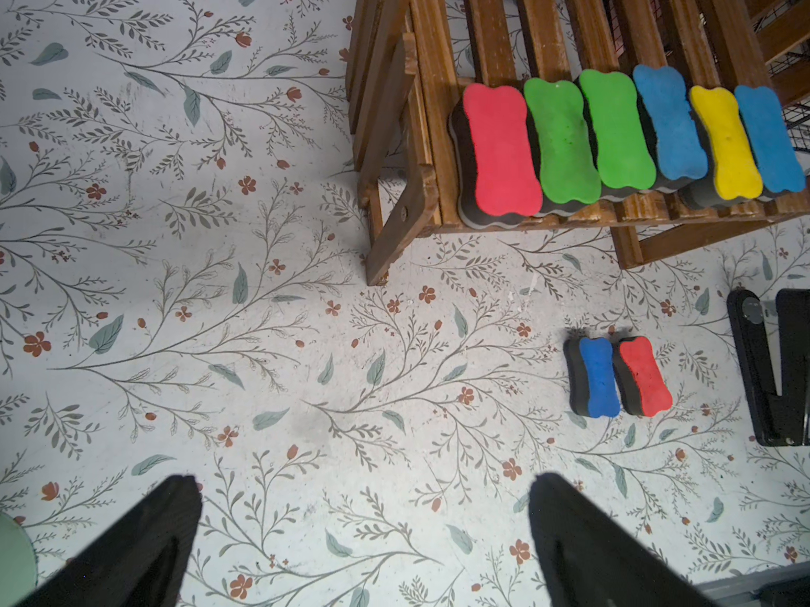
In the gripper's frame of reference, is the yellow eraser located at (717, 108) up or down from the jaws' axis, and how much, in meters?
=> Shift 0.085 meters up.
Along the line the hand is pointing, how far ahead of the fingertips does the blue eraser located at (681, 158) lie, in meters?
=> Around 0.152 meters to go.
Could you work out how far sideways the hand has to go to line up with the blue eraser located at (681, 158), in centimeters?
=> From here, 18.8 centimeters right.
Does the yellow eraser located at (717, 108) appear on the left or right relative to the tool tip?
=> Right, judging by the image.
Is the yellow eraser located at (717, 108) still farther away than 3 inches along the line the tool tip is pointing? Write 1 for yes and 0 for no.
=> 1
